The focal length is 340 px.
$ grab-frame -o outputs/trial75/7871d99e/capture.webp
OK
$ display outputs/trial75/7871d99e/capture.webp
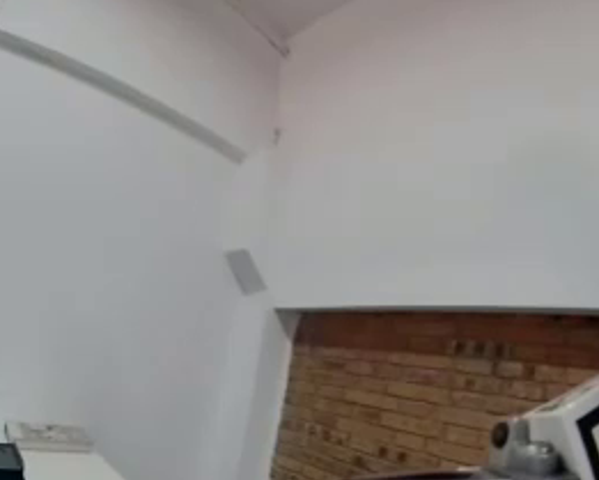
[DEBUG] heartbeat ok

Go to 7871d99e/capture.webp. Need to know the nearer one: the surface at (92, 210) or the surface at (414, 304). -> The surface at (92, 210)
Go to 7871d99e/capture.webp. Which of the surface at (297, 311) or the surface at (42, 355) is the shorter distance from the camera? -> The surface at (42, 355)
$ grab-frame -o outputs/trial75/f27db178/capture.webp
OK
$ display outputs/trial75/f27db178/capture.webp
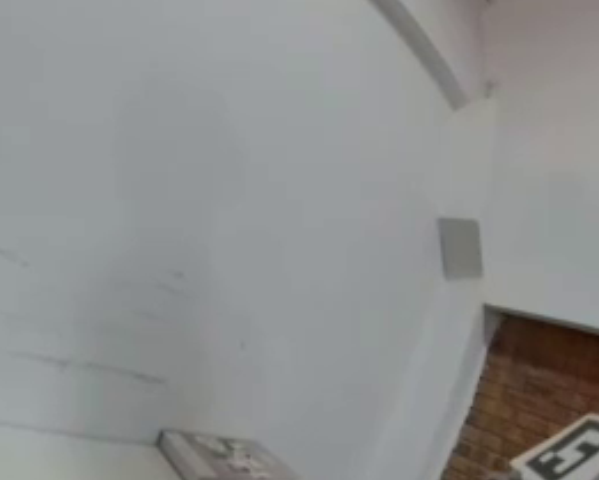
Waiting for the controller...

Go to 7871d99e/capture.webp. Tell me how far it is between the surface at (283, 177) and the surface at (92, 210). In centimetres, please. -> 95 cm
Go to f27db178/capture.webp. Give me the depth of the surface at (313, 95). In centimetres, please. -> 86 cm
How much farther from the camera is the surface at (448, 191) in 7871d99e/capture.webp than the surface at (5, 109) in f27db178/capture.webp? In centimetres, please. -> 97 cm
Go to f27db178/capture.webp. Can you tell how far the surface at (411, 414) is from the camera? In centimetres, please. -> 118 cm
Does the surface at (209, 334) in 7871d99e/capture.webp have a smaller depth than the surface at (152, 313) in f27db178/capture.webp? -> Nope
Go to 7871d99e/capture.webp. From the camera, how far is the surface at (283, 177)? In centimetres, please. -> 179 cm
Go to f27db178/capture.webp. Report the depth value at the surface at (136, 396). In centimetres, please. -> 52 cm
